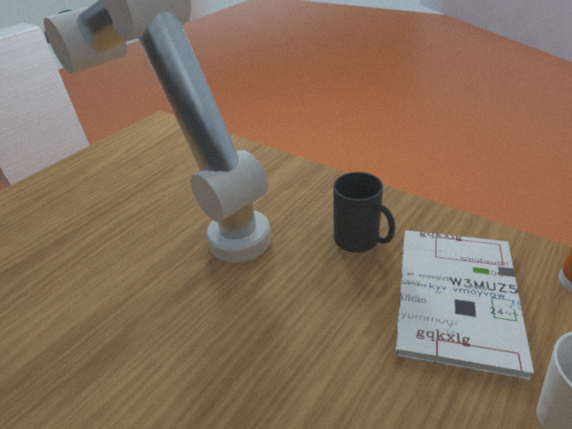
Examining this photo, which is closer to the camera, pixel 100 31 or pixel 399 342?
pixel 399 342

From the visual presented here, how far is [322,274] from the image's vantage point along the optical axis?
667mm

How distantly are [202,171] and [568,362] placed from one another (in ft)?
1.69

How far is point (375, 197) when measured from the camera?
0.64m

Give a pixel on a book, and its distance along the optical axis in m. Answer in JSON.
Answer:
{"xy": [461, 305], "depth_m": 0.583}

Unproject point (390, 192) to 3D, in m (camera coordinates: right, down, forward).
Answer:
(0.200, -0.042, 0.817)

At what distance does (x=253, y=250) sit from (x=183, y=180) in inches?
11.91

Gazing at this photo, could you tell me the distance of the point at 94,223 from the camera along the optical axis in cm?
81.2

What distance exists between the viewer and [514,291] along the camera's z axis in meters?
0.59

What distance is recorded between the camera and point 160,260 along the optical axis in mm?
720

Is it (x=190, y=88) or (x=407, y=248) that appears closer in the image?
(x=190, y=88)

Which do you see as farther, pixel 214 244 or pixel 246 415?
pixel 214 244

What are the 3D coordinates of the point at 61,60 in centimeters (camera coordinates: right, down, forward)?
(-35.1, -24.1, 66.5)

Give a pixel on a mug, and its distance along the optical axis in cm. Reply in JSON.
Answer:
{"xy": [359, 214], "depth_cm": 64.7}

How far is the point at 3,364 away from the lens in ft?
1.92

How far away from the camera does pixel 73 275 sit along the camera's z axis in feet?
2.32

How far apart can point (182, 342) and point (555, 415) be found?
1.465 feet

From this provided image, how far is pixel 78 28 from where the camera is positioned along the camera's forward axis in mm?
619

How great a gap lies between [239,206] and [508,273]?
1.336 ft
